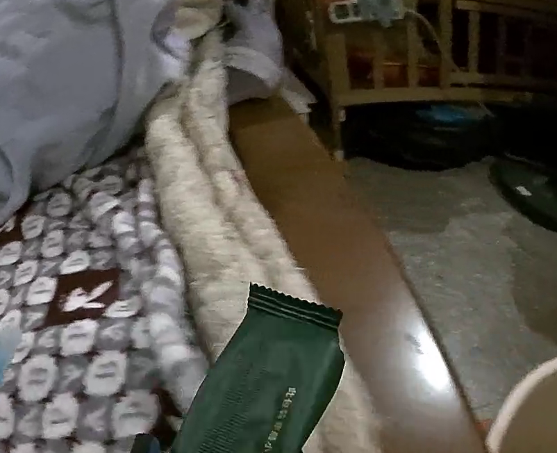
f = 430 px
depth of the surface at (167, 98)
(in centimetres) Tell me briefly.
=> Around 33.2 centimeters.
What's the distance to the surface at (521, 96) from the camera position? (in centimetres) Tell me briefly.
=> The surface at (521, 96) sits about 104.3 centimeters away.
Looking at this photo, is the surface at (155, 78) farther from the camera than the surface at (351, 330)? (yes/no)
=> Yes
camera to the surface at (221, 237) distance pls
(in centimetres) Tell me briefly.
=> The surface at (221, 237) sits about 22.1 centimeters away.
